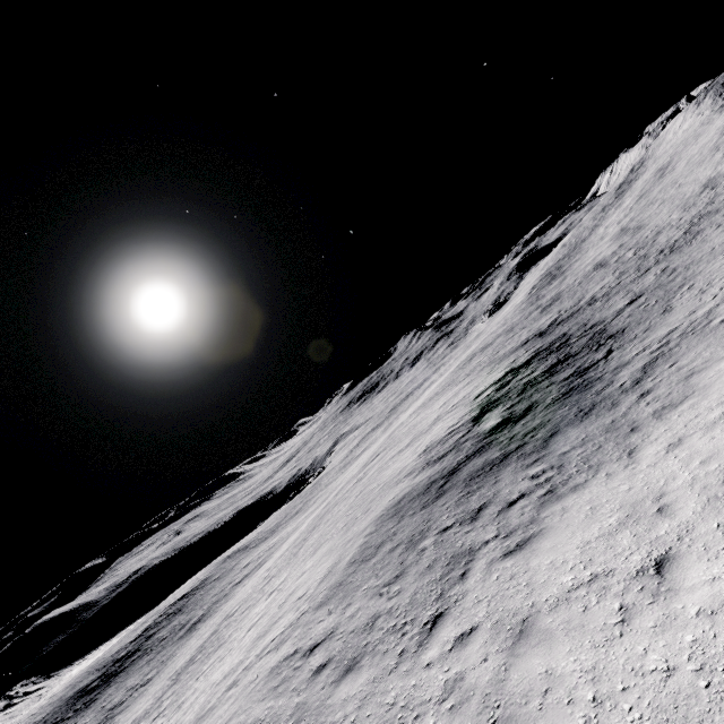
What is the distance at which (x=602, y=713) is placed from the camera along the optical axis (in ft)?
12.3

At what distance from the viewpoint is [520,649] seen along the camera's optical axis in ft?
17.1

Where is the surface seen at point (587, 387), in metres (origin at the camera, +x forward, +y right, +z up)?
(14.80, 9.22, -1.04)

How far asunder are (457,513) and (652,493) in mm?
5663

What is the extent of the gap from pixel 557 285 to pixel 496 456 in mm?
51620

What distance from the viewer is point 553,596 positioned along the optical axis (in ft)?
18.9

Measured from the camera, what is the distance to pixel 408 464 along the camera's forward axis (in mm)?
20422

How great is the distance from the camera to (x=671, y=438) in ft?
26.0

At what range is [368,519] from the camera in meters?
16.5

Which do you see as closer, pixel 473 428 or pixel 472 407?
pixel 473 428

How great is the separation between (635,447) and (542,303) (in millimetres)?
45999

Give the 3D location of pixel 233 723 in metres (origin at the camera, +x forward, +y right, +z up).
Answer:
(8.58, -3.04, -8.56)

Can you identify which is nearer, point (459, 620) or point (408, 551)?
point (459, 620)

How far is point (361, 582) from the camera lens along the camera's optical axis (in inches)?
438

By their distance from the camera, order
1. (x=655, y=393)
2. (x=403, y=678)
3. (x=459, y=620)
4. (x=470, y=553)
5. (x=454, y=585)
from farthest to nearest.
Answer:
(x=655, y=393) > (x=470, y=553) > (x=454, y=585) > (x=459, y=620) > (x=403, y=678)

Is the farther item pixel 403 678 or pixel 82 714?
pixel 82 714

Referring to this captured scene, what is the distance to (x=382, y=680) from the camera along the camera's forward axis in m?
6.52

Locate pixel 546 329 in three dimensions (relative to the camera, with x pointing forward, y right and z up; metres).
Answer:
(31.95, 16.33, 2.85)

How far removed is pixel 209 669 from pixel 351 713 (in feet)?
58.7

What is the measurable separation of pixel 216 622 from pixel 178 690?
36.8ft

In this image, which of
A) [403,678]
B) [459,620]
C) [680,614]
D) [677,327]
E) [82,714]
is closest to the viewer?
[680,614]

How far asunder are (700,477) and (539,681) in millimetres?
4322

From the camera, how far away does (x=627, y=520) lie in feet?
20.9
